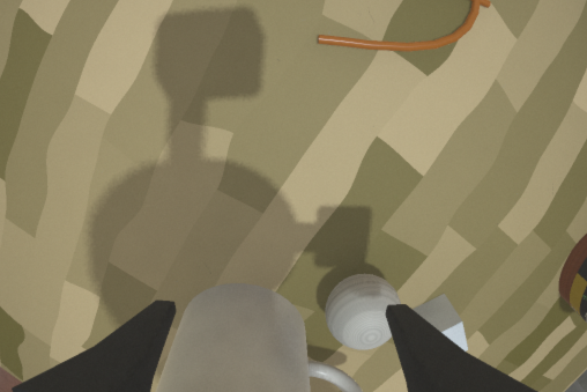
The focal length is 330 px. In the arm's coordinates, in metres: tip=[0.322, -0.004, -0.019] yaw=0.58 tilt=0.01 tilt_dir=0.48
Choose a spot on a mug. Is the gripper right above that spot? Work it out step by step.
Mug: pixel (246, 368)
Going straight down, the gripper lands at: (281, 225)
Offset right in the image ≈ -0.013 m
Offset up in the image ≈ -0.037 m
Image right, in the arm's axes = (cos(yaw), sin(yaw)) = (cos(0.58), sin(0.58)) = (0.836, 0.548)
Image up, in the arm's axes = (-sin(yaw), cos(yaw)) = (-0.548, 0.836)
Move = offset right × image right + offset up × image up = -0.013 × (0.836, 0.548) + (-0.037) × (-0.548, 0.836) = (0.009, -0.038) m
New position = tip + move = (0.322, -0.004) + (0.009, -0.038) = (0.331, -0.042) m
Distance to move = √(0.009² + (-0.038)²) = 0.039 m
Lined up (within 0.02 m)? 0.039 ≥ 0.02, so no
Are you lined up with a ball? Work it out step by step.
Ball: pixel (361, 311)
Going straight down, the gripper lands at: (281, 225)
Offset right in the image ≈ 0.037 m
Offset up in the image ≈ -0.027 m
Image right, in the arm's axes = (cos(yaw), sin(yaw)) = (cos(0.58), sin(0.58)) = (0.836, 0.548)
Image up, in the arm's axes = (-sin(yaw), cos(yaw)) = (-0.548, 0.836)
Move = offset right × image right + offset up × image up = 0.037 × (0.836, 0.548) + (-0.027) × (-0.548, 0.836) = (0.046, -0.002) m
New position = tip + move = (0.322, -0.004) + (0.046, -0.002) = (0.368, -0.006) m
Distance to move = √(0.046² + (-0.002)²) = 0.046 m
Lined up (within 0.02 m)? 0.046 ≥ 0.02, so no
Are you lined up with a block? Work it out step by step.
Block: pixel (444, 319)
Going straight down, the gripper lands at: (281, 225)
Offset right in the image ≈ 0.093 m
Offset up in the image ≈ -0.049 m
Image right, in the arm's axes = (cos(yaw), sin(yaw)) = (cos(0.58), sin(0.58)) = (0.836, 0.548)
Image up, in the arm's axes = (-sin(yaw), cos(yaw)) = (-0.548, 0.836)
Move = offset right × image right + offset up × image up = 0.093 × (0.836, 0.548) + (-0.049) × (-0.548, 0.836) = (0.105, 0.010) m
New position = tip + move = (0.322, -0.004) + (0.105, 0.010) = (0.427, 0.006) m
Distance to move = √(0.105² + 0.010²) = 0.105 m
Lined up (within 0.02 m)? 0.105 ≥ 0.02, so no
